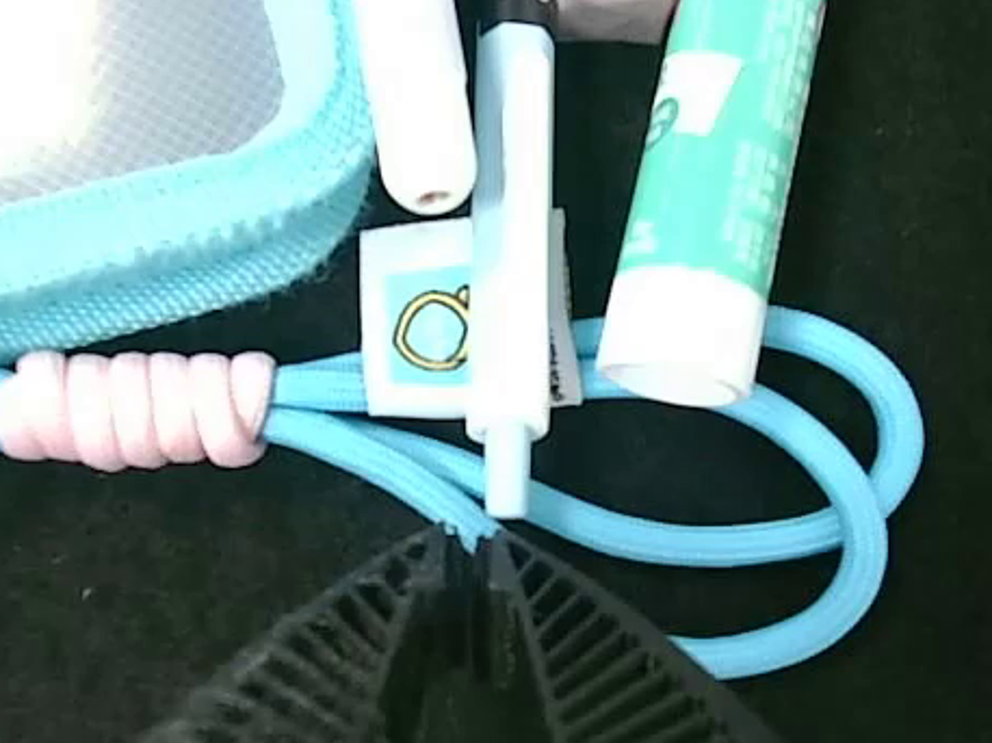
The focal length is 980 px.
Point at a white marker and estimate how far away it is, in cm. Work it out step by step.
Location: (414, 66)
Endpoints: (361, 68), (462, 51)
Span in pixels = √((462 - 361)² + (68 - 51)²) = 102 px
Physical span ≈ 1.3 cm
Distance = focal length × physical span / span in pixels = 980 × 1.3 / 102 = 12.5 cm
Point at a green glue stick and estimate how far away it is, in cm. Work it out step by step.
Location: (728, 131)
Endpoints: (647, 136), (794, 165)
Span in pixels = √((794 - 647)² + (165 - 136)²) = 150 px
Physical span ≈ 1.9 cm
Distance = focal length × physical span / span in pixels = 980 × 1.9 / 150 = 12.4 cm
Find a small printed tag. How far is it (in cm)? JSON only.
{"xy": [414, 317], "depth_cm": 13.7}
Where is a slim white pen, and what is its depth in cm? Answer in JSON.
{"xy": [510, 235], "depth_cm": 12.8}
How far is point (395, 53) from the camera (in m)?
0.120
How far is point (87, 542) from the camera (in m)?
0.141
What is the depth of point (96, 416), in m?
0.129
